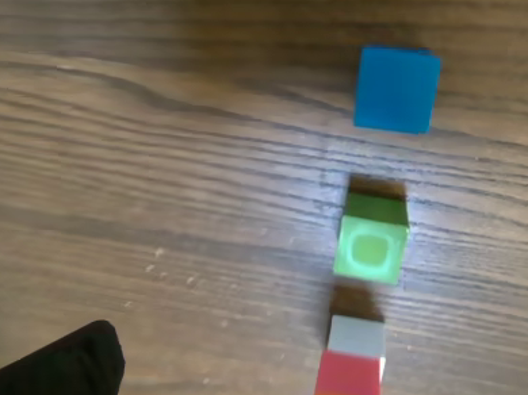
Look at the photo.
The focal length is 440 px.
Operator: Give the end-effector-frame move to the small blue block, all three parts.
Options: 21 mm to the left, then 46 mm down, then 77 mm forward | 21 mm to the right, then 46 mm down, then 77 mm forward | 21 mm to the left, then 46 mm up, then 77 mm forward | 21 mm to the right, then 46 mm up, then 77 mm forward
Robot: 21 mm to the right, then 46 mm up, then 77 mm forward
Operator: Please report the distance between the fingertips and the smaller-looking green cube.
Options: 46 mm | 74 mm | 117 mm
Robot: 74 mm
